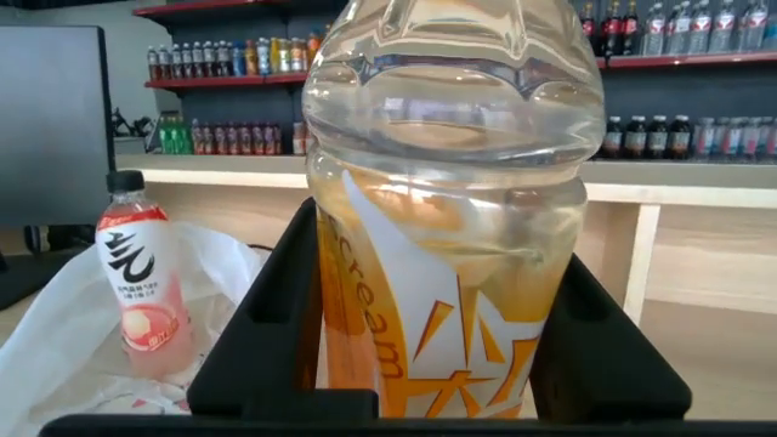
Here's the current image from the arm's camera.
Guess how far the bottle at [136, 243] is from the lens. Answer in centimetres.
36.1 centimetres

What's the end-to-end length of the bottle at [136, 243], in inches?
8.2 inches

